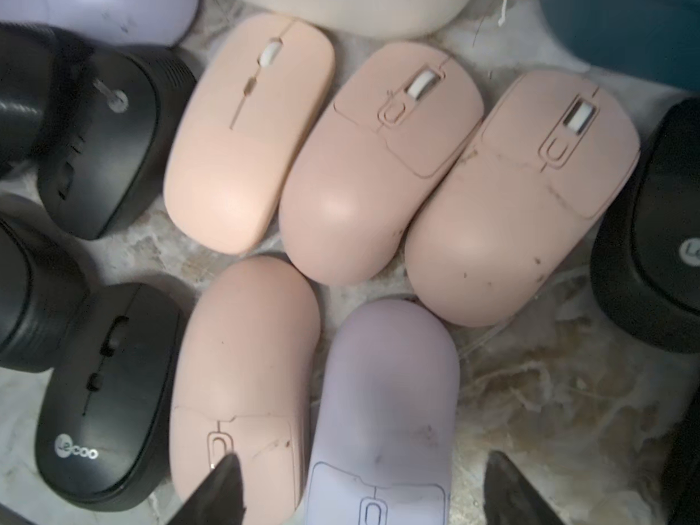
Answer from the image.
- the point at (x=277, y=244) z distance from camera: 19.1 centimetres
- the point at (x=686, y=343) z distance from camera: 14.2 centimetres
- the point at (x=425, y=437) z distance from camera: 14.1 centimetres
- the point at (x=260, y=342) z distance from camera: 15.6 centimetres
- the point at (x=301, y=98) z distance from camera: 17.1 centimetres
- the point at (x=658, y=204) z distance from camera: 14.0 centimetres
